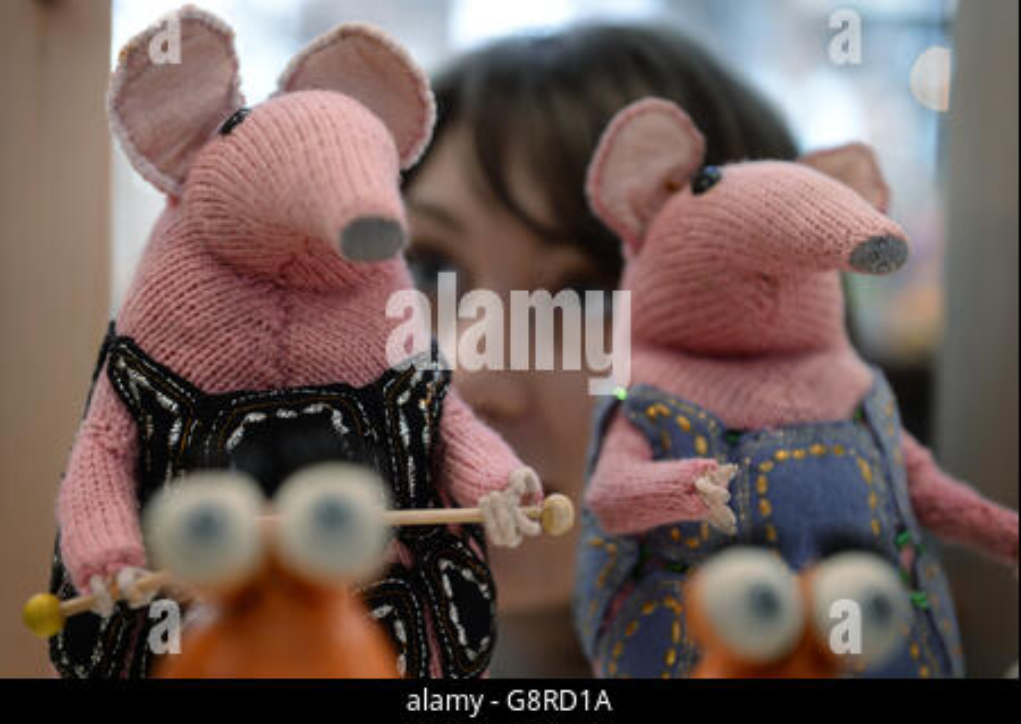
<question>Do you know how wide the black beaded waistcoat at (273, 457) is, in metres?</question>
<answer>I'd estimate 0.096 metres.</answer>
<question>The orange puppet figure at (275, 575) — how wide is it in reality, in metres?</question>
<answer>That'd be about 0.069 metres.</answer>
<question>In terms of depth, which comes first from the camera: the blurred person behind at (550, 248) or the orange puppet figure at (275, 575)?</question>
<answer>That's the orange puppet figure.</answer>
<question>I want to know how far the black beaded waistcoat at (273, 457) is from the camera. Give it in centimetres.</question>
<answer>Depth: 48.3 centimetres.</answer>
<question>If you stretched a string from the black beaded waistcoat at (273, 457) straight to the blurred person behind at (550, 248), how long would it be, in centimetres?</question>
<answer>22.6 centimetres</answer>
